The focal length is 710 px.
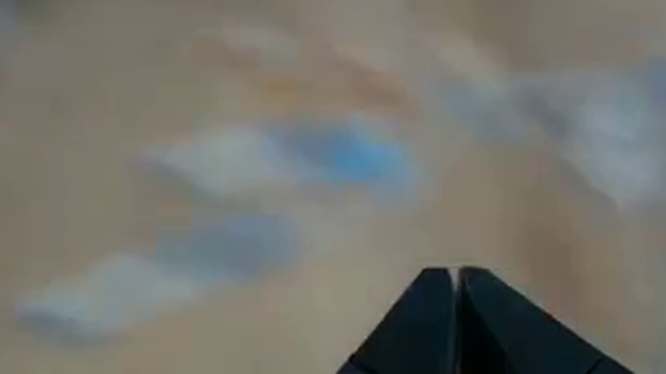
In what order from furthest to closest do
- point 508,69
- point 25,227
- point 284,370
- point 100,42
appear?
1. point 100,42
2. point 508,69
3. point 25,227
4. point 284,370

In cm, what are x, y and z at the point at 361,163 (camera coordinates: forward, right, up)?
(37.8, 1.6, 1.2)

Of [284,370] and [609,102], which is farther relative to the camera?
[609,102]

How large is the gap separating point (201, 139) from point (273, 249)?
10.1cm

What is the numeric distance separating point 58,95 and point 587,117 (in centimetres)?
32.3

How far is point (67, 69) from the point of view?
488 mm

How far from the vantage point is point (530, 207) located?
339 mm

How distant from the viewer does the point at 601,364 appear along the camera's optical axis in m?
0.071

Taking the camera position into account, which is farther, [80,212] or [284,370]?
[80,212]

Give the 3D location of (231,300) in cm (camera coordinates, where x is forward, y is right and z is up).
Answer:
(32.2, -4.4, -5.0)

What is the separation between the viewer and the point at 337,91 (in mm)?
429

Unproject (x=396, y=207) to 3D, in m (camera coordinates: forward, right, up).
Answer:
(0.351, 0.032, -0.010)

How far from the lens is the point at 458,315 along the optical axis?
0.289ft

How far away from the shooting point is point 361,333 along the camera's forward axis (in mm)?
300

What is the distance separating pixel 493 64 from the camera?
1.413ft

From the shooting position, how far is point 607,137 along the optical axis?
36.6cm

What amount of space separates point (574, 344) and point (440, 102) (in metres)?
0.340

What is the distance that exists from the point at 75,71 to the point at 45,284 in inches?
7.42

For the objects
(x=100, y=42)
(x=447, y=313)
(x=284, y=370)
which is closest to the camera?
(x=447, y=313)

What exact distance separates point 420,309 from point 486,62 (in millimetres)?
365

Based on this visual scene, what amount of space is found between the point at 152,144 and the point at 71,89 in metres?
0.091

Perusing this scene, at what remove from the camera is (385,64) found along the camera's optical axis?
17.54 inches
